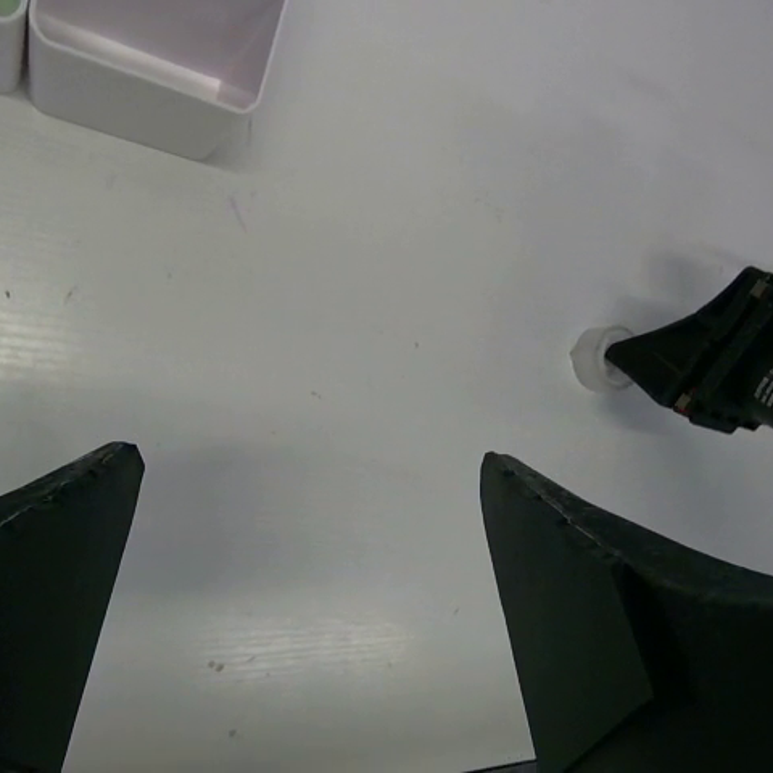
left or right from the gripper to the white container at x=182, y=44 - left
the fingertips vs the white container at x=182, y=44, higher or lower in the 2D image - lower
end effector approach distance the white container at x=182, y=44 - 24.8 centimetres
